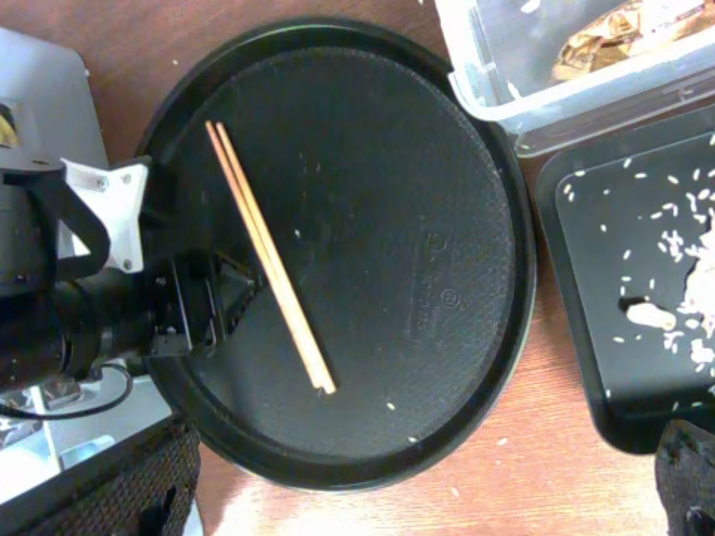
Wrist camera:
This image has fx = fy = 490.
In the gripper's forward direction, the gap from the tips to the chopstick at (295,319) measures 268 millimeters.
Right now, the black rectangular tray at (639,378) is 267 millimeters from the gripper tips.
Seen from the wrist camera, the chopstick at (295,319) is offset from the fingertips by 107 millimeters to the left.
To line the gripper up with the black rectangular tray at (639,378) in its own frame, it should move 140 millimeters to the right and 128 millimeters down.
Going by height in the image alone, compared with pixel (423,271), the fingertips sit lower.
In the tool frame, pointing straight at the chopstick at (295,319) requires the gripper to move down.
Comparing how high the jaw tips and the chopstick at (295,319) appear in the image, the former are lower.
